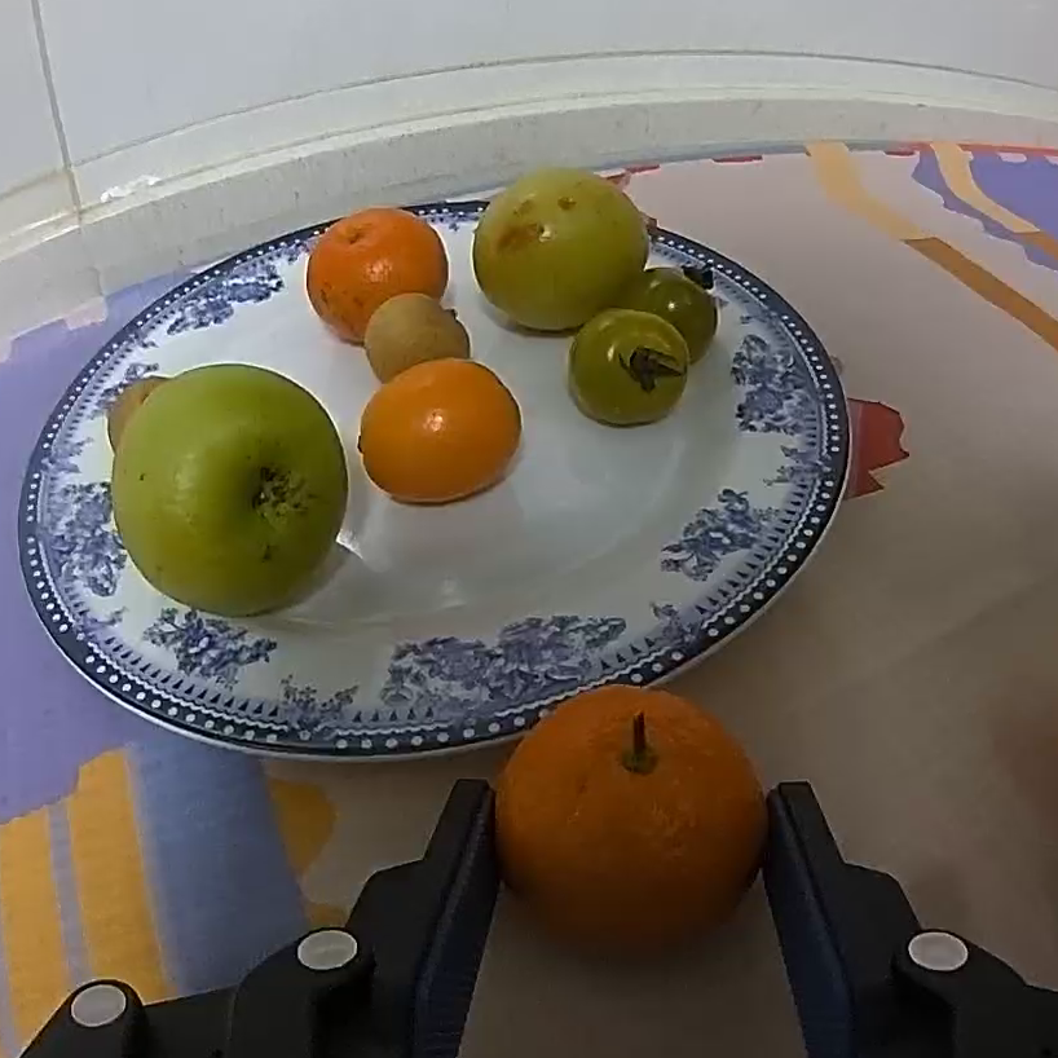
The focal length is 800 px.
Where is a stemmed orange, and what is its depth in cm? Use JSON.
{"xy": [626, 821], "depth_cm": 9.6}
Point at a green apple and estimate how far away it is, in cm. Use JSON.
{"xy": [228, 486], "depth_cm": 12.8}
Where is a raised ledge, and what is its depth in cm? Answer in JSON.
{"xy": [382, 110], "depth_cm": 24.4}
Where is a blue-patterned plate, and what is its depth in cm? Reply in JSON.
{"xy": [432, 697], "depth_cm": 13.4}
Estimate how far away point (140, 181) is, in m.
0.215
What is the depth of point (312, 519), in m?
0.141
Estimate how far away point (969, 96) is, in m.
0.356
